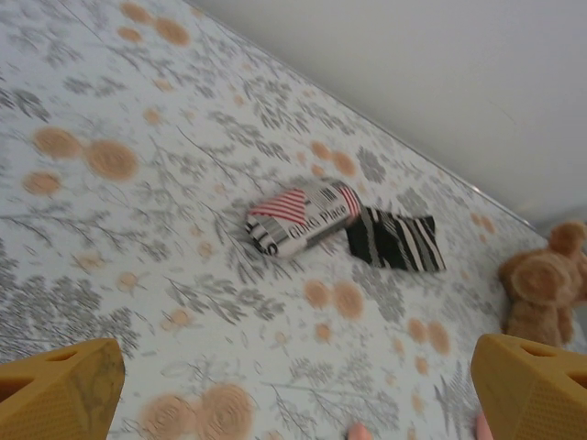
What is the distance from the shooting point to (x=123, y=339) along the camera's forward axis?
0.246 m

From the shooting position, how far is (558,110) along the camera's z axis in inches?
24.22

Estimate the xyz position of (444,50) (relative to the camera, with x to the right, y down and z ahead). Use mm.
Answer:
(236, -258, 545)

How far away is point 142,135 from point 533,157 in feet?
2.371

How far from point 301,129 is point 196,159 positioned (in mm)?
170

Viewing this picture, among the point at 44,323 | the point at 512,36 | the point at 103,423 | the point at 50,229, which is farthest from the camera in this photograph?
the point at 512,36

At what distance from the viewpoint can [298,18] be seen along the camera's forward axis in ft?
1.711

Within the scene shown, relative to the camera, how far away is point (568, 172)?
73.4cm

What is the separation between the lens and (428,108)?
0.631 meters

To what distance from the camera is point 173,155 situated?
0.338m

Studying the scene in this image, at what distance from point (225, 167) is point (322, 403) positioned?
0.240 metres

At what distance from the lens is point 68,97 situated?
0.303m

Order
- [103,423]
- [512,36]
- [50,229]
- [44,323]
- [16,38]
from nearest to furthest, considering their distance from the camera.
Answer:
[103,423] < [44,323] < [50,229] < [16,38] < [512,36]

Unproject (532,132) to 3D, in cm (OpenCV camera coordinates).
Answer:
(44.7, -16.2, 65.7)

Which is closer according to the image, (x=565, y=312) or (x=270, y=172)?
(x=270, y=172)

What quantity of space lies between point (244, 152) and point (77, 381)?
0.336 m

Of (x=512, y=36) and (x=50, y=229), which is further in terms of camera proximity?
(x=512, y=36)

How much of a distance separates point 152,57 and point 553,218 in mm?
927

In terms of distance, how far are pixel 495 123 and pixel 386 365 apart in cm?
50.5

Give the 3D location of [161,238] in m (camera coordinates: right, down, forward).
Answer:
(-0.104, 0.015, 0.295)

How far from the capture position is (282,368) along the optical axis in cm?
30.3

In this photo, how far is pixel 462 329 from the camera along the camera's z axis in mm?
477

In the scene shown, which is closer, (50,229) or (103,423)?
(103,423)
